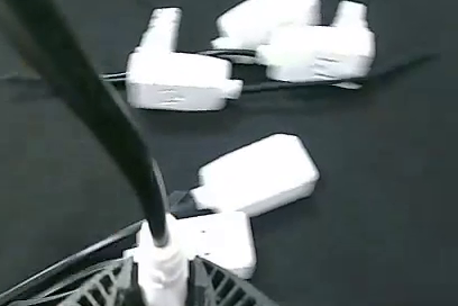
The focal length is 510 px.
Quick question, how long is the small white plug at <272, 172>? [cm] Judging from the image, the small white plug at <272, 172> is about 6 cm long.
Is the small white plug at <272, 172> small enough across to fit a 1.4 cm opening? Return a boolean. false
At what distance from the camera does the small white plug at <272, 172> appear? [cm] The z-distance from the camera to the small white plug at <272, 172> is 26 cm.
